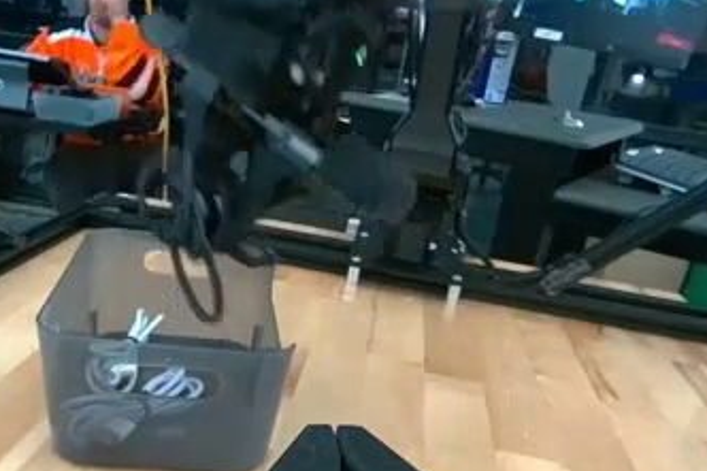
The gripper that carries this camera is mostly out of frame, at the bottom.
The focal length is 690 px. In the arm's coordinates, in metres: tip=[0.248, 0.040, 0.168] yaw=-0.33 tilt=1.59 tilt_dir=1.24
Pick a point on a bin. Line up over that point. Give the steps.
Bin: at (158, 382)
Going straight down, the gripper lands: below the picture
Error right in the picture ≈ -0.057 m
Error up in the picture ≈ 0.246 m
Picture right, in the arm's axes = (cos(yaw), sin(yaw)) = (cos(-0.33), sin(-0.33)) = (0.946, -0.324)
Picture up, in the arm's axes = (-sin(yaw), cos(yaw)) = (0.324, 0.946)
Move = error right × picture right + error up × picture up = -0.057 × (0.946, -0.324) + 0.246 × (0.324, 0.946) = (0.026, 0.251) m
Goal = tip + move = (0.248, 0.040) + (0.026, 0.251) = (0.274, 0.291) m
Length of the move = √(0.026² + 0.251²) = 0.252 m
Already lined up (within 0.02 m)? 0.252 ≥ 0.02, so no
